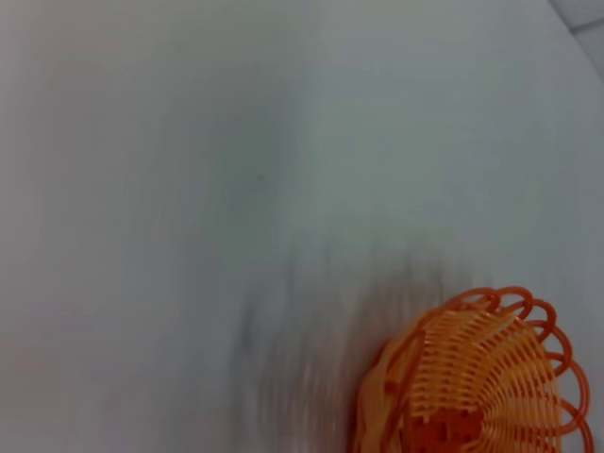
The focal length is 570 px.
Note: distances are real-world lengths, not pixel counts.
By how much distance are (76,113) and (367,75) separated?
145 millimetres

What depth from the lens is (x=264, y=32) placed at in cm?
21.2

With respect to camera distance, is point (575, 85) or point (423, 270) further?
point (575, 85)

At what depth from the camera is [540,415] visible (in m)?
0.269

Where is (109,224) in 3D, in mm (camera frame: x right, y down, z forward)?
(-50, -1, 155)

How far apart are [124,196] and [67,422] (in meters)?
0.059

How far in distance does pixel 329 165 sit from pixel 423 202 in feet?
0.239

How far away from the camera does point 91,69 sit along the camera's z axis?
6.19 inches

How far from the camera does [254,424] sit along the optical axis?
0.185 meters

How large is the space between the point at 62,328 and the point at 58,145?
4.6cm

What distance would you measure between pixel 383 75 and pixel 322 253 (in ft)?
0.328

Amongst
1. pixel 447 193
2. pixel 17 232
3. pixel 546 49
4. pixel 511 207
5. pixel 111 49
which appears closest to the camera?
pixel 17 232

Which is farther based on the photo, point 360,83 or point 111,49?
point 360,83

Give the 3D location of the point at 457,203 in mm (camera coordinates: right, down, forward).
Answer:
(87, -14, 311)

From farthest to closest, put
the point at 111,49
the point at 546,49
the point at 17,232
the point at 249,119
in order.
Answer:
1. the point at 546,49
2. the point at 249,119
3. the point at 111,49
4. the point at 17,232

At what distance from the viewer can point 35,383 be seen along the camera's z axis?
0.447 ft

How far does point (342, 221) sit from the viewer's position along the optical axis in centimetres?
23.3

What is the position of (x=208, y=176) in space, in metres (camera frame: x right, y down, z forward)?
(-0.028, -0.017, 0.183)

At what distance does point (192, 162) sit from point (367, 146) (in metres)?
0.099

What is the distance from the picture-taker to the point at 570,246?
0.440m

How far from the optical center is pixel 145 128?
0.168 m

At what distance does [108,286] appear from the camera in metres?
0.153

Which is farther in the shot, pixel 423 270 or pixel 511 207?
pixel 511 207
